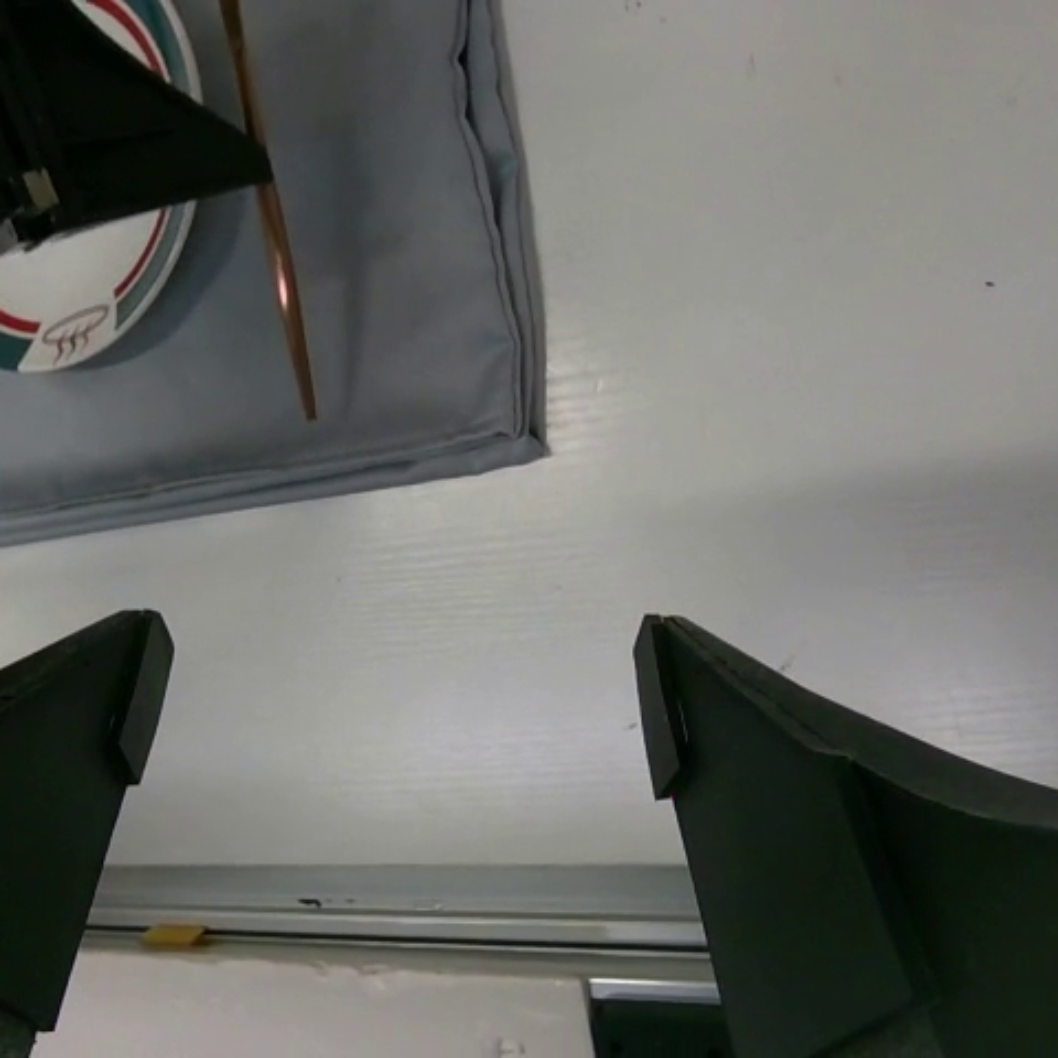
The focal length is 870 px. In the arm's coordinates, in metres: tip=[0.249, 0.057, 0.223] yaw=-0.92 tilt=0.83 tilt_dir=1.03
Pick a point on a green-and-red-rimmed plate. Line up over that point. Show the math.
Green-and-red-rimmed plate: at (42, 309)
Spot straight below the gripper: (621, 516)
Offset right in the picture: about -0.277 m
Offset up in the picture: about 0.093 m
Picture right, in the arm's axes = (cos(yaw), sin(yaw)) = (cos(-0.92), sin(-0.92)) = (0.606, -0.796)
Picture up, in the arm's axes = (-sin(yaw), cos(yaw)) = (0.796, 0.606)
Move = offset right * picture right + offset up * picture up = -0.277 * (0.606, -0.796) + 0.093 * (0.796, 0.606) = (-0.094, 0.277) m
New position = tip + move = (0.249, 0.057) + (-0.094, 0.277) = (0.155, 0.334) m
Length of the move = sqrt((-0.094)^2 + 0.277^2) = 0.293 m
Lined up to begin with (within 0.02 m)? 0.293 >= 0.02, so no
